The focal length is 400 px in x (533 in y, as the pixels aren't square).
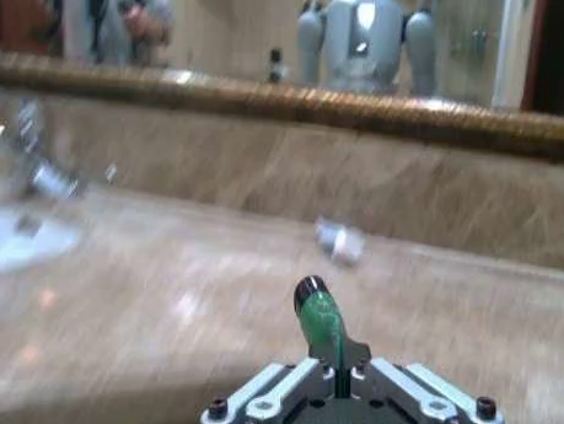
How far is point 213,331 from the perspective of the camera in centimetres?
35.7

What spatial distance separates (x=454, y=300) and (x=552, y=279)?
0.219 m

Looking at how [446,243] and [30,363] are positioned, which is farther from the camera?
[446,243]

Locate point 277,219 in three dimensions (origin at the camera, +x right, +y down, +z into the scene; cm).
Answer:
(-0.7, 1.0, 70.8)

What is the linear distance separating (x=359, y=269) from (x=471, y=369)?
0.696 feet

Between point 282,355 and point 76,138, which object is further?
point 76,138

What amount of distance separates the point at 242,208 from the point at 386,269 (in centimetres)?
29.2

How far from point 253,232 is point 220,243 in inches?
2.83

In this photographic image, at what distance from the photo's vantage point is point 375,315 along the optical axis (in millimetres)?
406

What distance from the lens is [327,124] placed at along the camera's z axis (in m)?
0.666

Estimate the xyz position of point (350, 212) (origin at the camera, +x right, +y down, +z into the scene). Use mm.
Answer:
(117, 0, 667)

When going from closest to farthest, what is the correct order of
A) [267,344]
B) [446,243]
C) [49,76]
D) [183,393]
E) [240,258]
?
[183,393], [267,344], [240,258], [446,243], [49,76]

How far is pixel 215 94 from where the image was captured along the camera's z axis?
27.88 inches

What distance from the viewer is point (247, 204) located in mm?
722

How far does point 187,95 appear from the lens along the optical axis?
0.728 m

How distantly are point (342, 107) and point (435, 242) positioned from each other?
0.735ft

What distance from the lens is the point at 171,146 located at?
0.753m

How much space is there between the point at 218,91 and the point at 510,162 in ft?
1.587

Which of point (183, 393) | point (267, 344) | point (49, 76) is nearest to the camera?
point (183, 393)

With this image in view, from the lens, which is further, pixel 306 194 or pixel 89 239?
pixel 306 194

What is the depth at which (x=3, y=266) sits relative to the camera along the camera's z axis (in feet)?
1.456

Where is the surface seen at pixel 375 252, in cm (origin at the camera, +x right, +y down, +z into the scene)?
(14.2, 4.6, 59.7)

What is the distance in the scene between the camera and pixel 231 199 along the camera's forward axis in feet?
2.393
